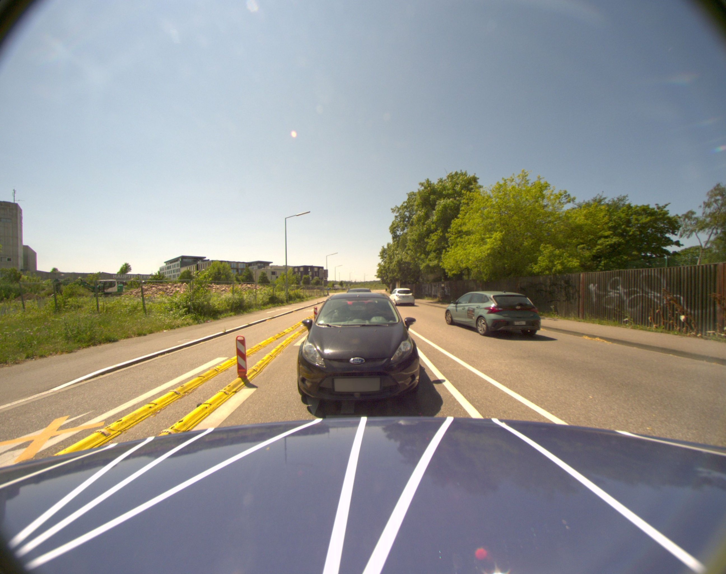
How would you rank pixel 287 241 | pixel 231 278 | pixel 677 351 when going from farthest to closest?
pixel 231 278 > pixel 287 241 > pixel 677 351

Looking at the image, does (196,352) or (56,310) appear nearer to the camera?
(196,352)

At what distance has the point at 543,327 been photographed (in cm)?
657

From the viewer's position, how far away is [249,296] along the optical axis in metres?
18.7

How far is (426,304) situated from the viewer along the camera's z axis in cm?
2339

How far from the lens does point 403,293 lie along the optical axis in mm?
21078

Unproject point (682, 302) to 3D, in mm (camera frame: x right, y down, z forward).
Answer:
(9589, 375, 7696)

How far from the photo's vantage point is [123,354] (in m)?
6.66

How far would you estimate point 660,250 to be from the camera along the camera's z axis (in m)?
42.9

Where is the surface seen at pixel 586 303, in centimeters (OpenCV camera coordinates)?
(930, 58, 1069)

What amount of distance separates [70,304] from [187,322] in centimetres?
1102

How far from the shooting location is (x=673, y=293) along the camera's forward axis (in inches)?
310

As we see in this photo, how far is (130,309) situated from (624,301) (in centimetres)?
2202

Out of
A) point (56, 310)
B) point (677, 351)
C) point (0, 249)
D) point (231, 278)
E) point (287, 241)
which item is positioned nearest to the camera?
point (677, 351)

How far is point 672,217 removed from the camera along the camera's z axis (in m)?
42.5

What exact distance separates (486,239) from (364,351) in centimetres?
1455

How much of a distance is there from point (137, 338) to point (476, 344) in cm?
1077

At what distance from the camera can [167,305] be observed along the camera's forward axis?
13691mm

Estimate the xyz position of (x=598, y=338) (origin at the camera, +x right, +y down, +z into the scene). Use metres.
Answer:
(7.22, 1.51, 7.87)

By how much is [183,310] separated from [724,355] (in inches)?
692

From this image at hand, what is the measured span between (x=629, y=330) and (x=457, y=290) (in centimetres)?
1387

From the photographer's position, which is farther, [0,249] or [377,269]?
[377,269]

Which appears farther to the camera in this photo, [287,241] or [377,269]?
[377,269]
